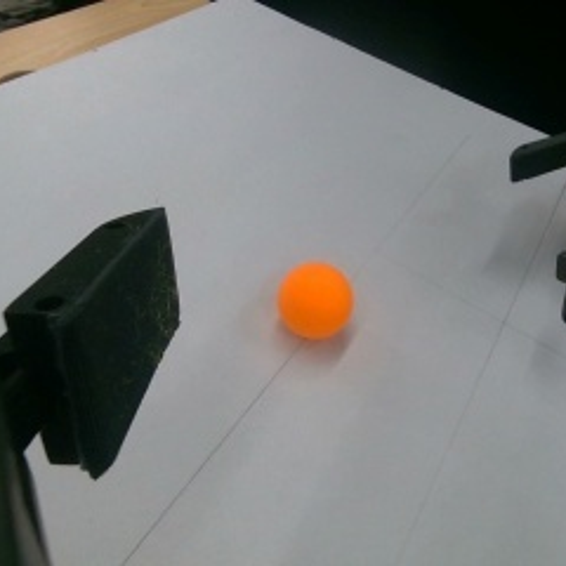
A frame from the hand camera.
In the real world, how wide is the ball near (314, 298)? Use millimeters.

41 millimeters

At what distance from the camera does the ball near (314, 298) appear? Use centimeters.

25.5 centimeters

